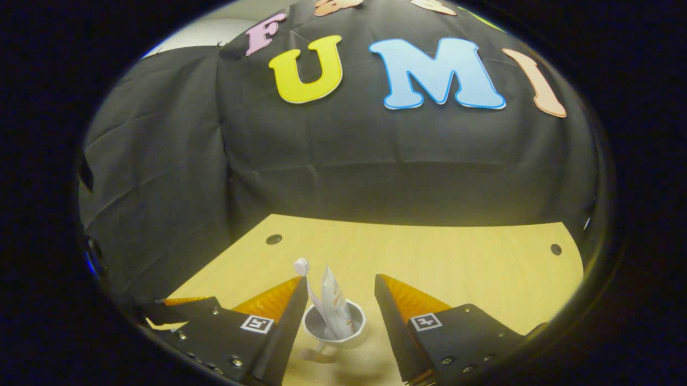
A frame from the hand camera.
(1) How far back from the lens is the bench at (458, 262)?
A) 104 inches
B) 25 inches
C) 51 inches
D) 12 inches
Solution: D) 12 inches
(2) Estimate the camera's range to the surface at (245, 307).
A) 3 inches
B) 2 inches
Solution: A) 3 inches
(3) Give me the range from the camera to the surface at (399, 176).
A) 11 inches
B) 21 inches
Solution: B) 21 inches
